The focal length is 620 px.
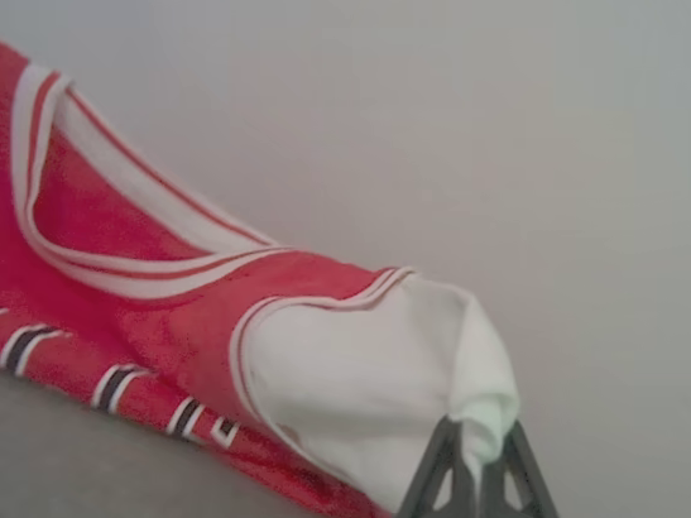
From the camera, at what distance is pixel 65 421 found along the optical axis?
9.89 inches

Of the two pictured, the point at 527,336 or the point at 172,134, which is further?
the point at 172,134

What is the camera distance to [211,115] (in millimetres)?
339

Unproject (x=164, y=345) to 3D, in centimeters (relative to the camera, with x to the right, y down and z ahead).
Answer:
(-7.2, 3.6, 27.0)

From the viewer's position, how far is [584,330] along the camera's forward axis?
267 millimetres

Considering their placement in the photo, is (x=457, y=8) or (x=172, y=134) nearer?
(x=457, y=8)

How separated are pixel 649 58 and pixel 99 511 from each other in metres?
0.25

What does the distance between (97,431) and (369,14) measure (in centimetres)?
19.9

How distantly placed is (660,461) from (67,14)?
1.234ft

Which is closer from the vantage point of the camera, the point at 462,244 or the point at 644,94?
the point at 644,94

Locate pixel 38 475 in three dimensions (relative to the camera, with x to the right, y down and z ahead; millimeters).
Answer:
(-100, 72, 222)

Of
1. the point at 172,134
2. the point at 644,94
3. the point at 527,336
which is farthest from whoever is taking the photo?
the point at 172,134

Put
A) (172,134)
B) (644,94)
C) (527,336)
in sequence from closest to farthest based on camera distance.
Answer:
(644,94) → (527,336) → (172,134)

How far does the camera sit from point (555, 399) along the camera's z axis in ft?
0.93

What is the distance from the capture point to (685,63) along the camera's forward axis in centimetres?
21.6

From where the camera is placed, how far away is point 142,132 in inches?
14.42

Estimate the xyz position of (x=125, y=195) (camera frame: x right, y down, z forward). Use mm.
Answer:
(-93, -26, 298)

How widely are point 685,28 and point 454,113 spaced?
96mm

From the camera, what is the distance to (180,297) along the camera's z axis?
0.903ft

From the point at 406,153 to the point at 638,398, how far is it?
155 mm

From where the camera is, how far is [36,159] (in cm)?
30.4

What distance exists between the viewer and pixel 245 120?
329mm

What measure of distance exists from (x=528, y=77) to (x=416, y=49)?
50 millimetres
